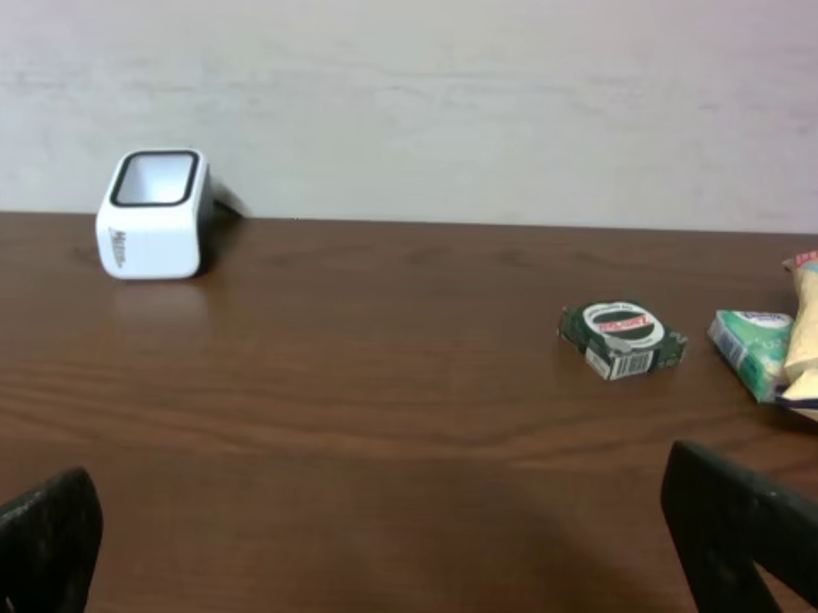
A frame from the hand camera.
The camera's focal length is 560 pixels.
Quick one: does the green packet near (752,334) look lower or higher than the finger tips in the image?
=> higher
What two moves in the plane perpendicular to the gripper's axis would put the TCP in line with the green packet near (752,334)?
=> 26.4 cm right / 10.5 cm down
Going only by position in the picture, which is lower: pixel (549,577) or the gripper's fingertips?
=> pixel (549,577)
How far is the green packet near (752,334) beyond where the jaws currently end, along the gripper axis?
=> 26.5 cm
